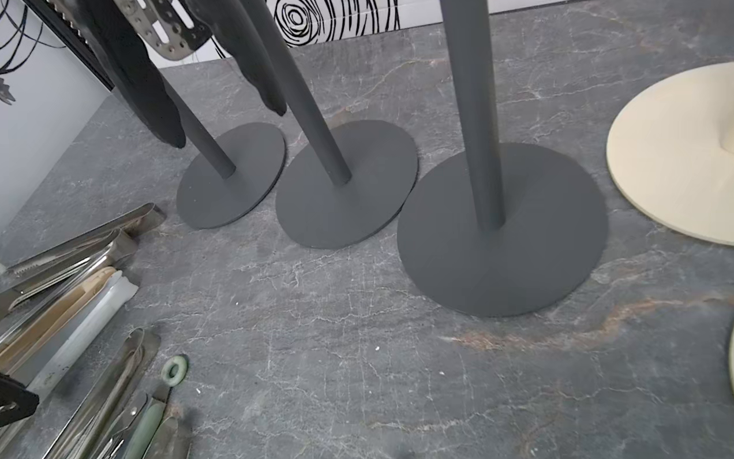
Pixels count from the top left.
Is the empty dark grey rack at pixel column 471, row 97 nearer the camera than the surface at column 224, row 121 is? Yes.
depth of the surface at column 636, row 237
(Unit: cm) 25.1 cm.
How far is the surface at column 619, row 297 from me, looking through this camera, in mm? 234 mm.
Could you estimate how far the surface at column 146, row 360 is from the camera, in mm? 327 mm.
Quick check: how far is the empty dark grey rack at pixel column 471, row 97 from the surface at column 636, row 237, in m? 0.142 m.
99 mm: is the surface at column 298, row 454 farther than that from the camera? Yes.
